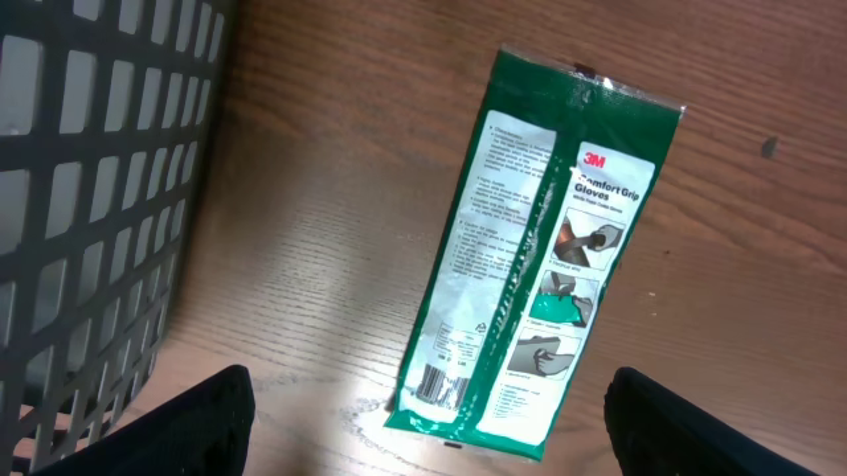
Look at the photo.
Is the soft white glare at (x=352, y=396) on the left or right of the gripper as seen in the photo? left
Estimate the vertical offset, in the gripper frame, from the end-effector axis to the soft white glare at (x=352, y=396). 202 mm down
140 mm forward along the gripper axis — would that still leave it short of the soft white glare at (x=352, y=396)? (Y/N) Y
